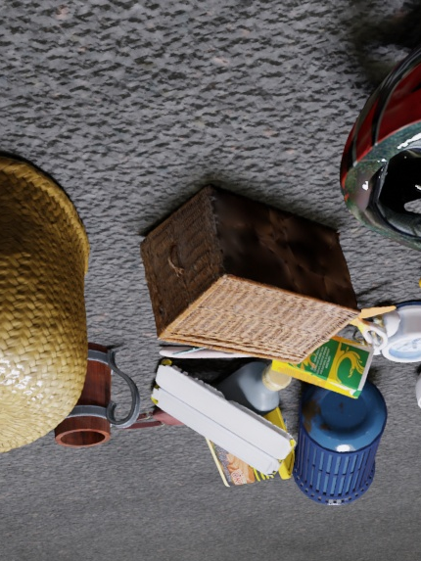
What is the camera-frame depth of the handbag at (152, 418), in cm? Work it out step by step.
Opposite edges: (121, 428), (182, 423)
True size across the line of sight ≈ 9.2 cm
Size in the image = √((182 − 121)² + (428 − 423)²) = 61 px
Focal length ≈ 900 px
Depth = focal length × true size / size in the image = 900 × 9.2 / 61 = 135.7 cm
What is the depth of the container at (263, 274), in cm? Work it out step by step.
Opposite edges: (145, 273), (349, 273)
True size across the line of sight ≈ 20.7 cm
Size in the image = 349 − 145 = 204 px
Depth = focal length × true size / size in the image = 900 × 20.7 / 204 = 91.3 cm
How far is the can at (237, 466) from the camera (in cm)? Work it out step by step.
Opposite edges: (221, 477), (293, 446)
True size across the line of sight ≈ 11.8 cm
Size in the image = √((293 − 221)² + (477 − 446)²) = 78 px
Depth = focal length × true size / size in the image = 900 × 11.8 / 78 = 136.2 cm
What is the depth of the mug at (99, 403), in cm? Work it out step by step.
Opposite edges: (110, 347), (71, 446)
True size across the line of sight ≈ 13.3 cm
Size in the image = √((110 − 71)² + (446 − 347)²) = 106 px
Depth = focal length × true size / size in the image = 900 × 13.3 / 106 = 112.9 cm
